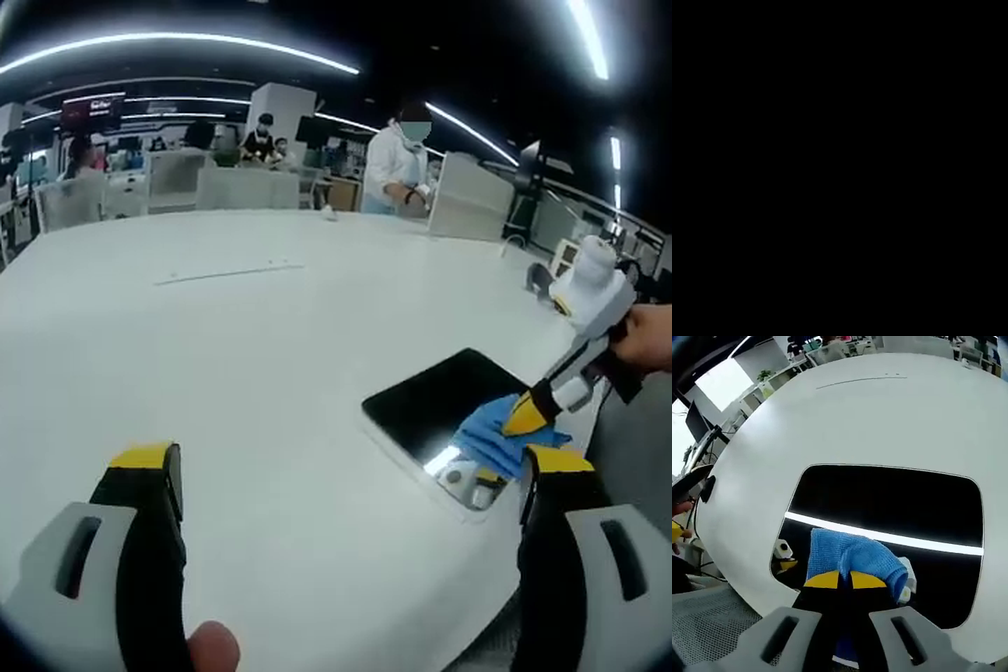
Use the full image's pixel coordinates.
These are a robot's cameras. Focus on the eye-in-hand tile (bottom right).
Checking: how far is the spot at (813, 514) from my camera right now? Looks like 0.171 m.
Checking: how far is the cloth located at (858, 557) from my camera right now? Looks like 0.109 m.
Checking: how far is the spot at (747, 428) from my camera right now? Looks like 0.474 m.
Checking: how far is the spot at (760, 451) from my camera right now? Looks like 0.305 m.
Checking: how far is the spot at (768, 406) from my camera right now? Looks like 0.512 m.
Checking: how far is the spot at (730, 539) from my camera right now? Looks like 0.218 m.
